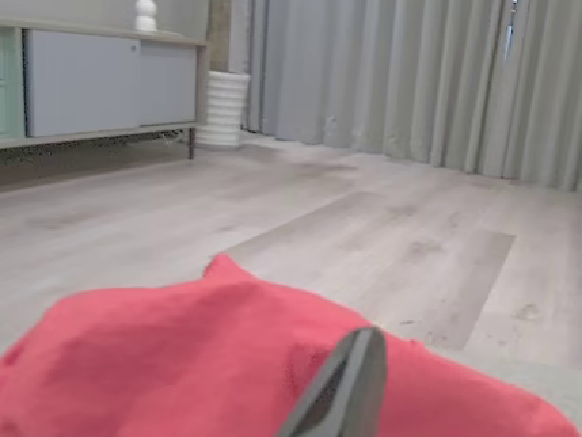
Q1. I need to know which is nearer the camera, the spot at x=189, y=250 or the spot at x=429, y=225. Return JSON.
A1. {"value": "spot at x=189, y=250"}

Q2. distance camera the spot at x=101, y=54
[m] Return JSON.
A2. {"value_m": 2.54}

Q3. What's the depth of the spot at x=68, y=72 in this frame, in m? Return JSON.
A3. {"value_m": 2.43}

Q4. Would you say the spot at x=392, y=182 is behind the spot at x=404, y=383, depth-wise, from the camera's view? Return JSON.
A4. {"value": true}

